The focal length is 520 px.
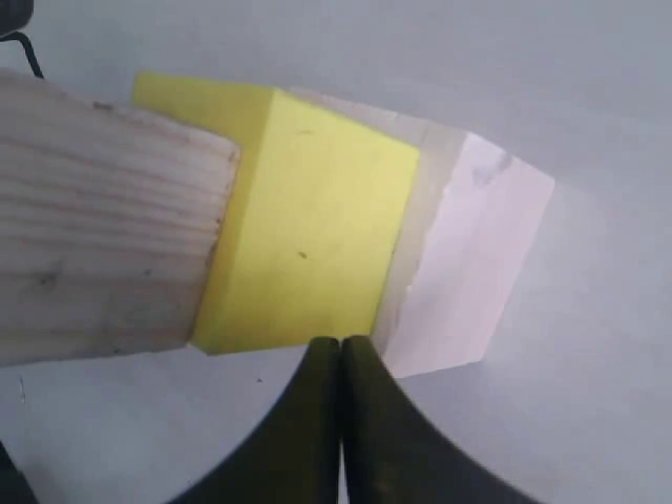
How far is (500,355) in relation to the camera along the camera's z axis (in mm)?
215

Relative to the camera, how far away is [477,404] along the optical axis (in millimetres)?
220

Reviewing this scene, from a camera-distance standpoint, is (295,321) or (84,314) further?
(295,321)

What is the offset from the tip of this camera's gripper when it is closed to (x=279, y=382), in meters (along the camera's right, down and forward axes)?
(-0.032, 0.051, 0.173)

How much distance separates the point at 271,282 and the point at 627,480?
152mm

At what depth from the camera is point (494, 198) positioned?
0.173m

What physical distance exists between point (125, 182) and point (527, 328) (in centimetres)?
16.9

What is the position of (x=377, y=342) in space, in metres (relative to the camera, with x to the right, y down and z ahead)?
(0.013, 0.034, 0.159)

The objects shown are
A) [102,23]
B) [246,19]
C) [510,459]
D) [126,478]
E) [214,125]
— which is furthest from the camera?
[102,23]

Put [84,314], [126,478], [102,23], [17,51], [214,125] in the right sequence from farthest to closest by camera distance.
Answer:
[17,51]
[102,23]
[126,478]
[214,125]
[84,314]

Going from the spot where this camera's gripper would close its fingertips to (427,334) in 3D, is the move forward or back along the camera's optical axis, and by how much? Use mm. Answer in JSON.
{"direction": "forward", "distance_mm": 53}

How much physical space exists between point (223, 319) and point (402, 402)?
47mm

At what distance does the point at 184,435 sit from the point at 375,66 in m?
0.260

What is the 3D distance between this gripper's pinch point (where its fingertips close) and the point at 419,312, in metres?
0.051

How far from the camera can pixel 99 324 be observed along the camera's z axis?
10.2 cm

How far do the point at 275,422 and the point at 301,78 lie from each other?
25.5cm

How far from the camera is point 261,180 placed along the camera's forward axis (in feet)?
0.372

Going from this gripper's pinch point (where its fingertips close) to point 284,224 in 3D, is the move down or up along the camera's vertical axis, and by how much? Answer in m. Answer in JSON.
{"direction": "up", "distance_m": 0.036}

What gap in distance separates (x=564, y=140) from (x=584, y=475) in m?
0.127

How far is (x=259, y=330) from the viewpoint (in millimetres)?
124

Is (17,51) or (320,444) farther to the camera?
(17,51)

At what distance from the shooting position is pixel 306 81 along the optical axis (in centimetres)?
30.3

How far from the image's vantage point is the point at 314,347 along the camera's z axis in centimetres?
10.9

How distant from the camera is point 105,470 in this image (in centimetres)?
39.9

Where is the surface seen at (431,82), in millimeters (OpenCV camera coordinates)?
(47, -72, 250)

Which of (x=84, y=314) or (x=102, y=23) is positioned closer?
(x=84, y=314)

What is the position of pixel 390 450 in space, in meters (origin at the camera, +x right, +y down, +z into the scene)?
(0.008, 0.031, 0.073)
